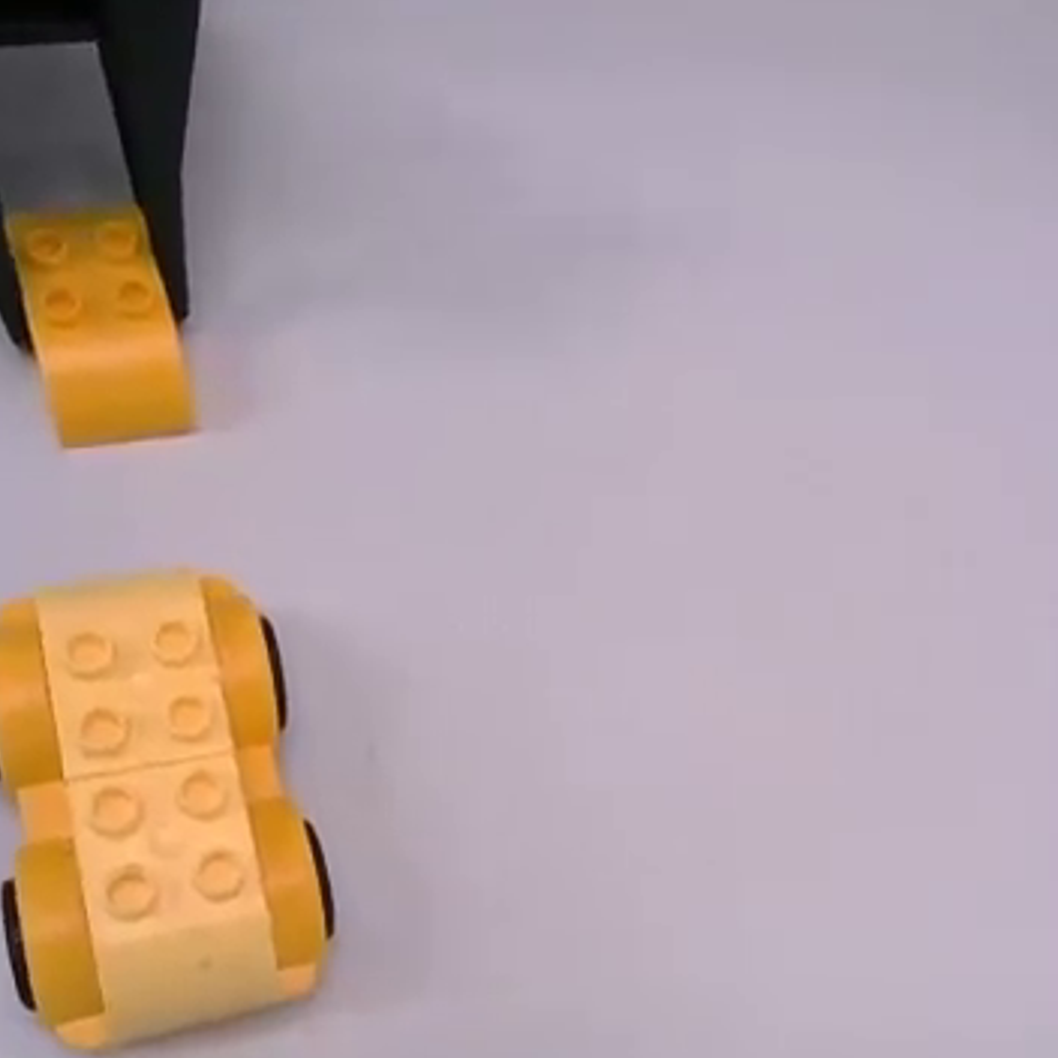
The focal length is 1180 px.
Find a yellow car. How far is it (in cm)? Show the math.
Position in the image: (166, 897)
Edges: (94, 581), (192, 1024)
Size in pixels = √((192 - 94)² + (1024 - 581)²) = 454 px
Actual size ≈ 9.1 cm
Depth = focal length × actual size / size in pixels = 1180 × 9.1 / 454 = 23.7 cm
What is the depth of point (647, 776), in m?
0.301
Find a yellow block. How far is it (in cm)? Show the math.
Position in the image: (106, 344)
Edges: (77, 215), (128, 438)
Size in pixels = √((128 - 77)² + (438 - 215)²) = 229 px
Actual size ≈ 5.4 cm
Depth = focal length × actual size / size in pixels = 1180 × 5.4 / 229 = 27.8 cm
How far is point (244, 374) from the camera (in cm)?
30.4
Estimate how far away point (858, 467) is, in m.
0.359
